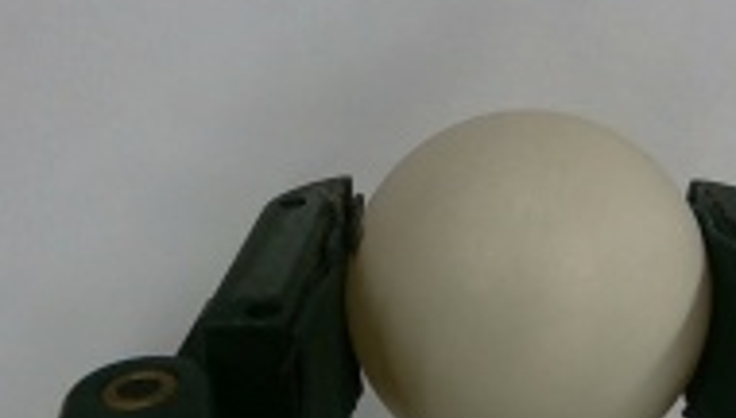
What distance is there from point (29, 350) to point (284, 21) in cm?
11.0

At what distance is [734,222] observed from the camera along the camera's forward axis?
0.078 m

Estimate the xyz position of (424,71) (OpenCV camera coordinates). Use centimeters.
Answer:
(1.6, -3.8, 23.4)

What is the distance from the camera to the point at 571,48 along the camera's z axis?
0.768ft

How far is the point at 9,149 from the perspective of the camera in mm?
232

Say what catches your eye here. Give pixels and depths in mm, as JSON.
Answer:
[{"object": "ball", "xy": [532, 292], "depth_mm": 70}]

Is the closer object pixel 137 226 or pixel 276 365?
pixel 276 365

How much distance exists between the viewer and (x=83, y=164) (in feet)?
0.753

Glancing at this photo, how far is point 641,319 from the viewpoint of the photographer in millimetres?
70

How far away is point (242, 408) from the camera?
7.0cm

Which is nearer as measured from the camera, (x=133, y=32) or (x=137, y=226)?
(x=137, y=226)

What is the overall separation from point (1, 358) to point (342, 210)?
15.4 centimetres

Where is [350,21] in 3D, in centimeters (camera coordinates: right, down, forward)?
(-0.4, -5.3, 24.1)

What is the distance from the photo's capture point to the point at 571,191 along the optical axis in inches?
2.89

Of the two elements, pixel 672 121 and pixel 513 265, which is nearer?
pixel 513 265

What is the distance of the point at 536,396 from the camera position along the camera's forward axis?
7.0 cm

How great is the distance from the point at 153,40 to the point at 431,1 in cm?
7.9
